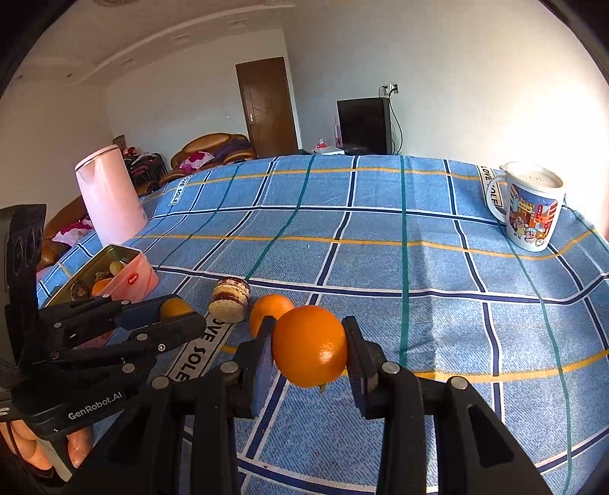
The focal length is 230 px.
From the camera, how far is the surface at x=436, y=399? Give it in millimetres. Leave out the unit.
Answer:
61
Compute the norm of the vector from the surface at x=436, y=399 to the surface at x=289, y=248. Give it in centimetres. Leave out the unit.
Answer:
22.7
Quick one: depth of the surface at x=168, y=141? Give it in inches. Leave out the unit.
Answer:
126.5
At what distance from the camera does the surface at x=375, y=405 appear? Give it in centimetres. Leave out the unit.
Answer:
6.3
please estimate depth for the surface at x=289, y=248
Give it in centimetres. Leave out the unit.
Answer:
26.9
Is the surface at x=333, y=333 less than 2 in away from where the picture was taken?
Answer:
Nope
